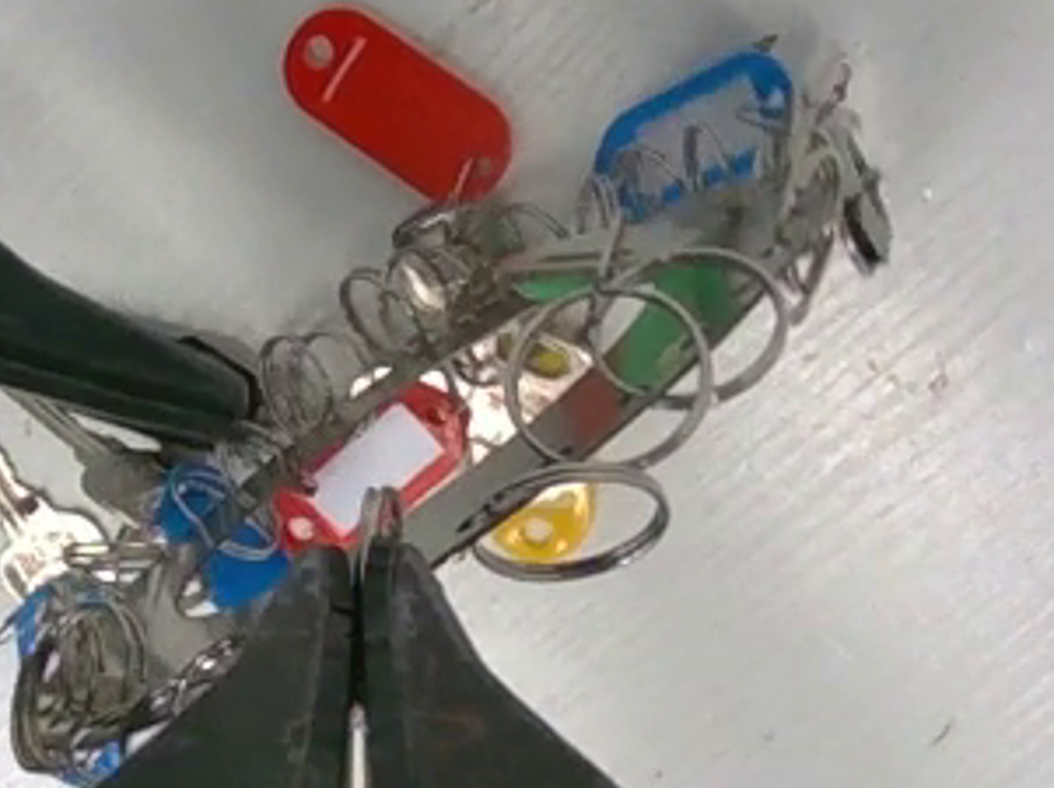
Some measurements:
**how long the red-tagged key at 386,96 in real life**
4.8 cm

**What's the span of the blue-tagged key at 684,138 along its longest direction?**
3.6 cm

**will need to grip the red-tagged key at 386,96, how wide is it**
2.2 cm

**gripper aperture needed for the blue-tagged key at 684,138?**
2.1 cm

